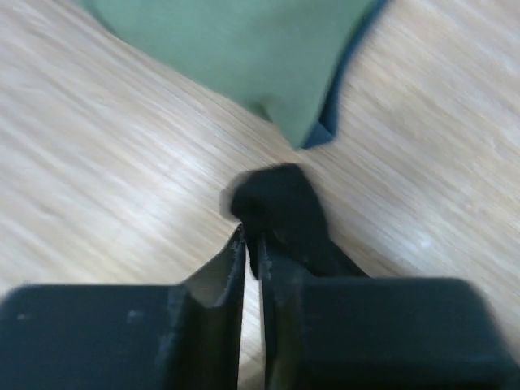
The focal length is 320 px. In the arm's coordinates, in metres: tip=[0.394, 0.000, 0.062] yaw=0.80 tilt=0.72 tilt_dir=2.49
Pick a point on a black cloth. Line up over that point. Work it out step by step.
Black cloth: pixel (275, 199)
Going straight down, the gripper lands at: (263, 211)
Offset right in the image ≈ 0.009 m
Offset up in the image ≈ 0.013 m
Image right, in the arm's axes = (cos(yaw), sin(yaw)) = (cos(0.80), sin(0.80)) = (0.697, 0.717)
Image up, in the arm's axes = (-sin(yaw), cos(yaw)) = (-0.717, 0.697)
Move = offset right * image right + offset up * image up = 0.009 * (0.697, 0.717) + 0.013 * (-0.717, 0.697) = (-0.003, 0.016) m
New position = tip + move = (0.394, 0.000) + (-0.003, 0.016) = (0.391, 0.016) m
Distance to move = sqrt((-0.003)^2 + 0.016^2) = 0.016 m
Lined up to begin with (within 0.02 m)? 0.016 < 0.02, so yes
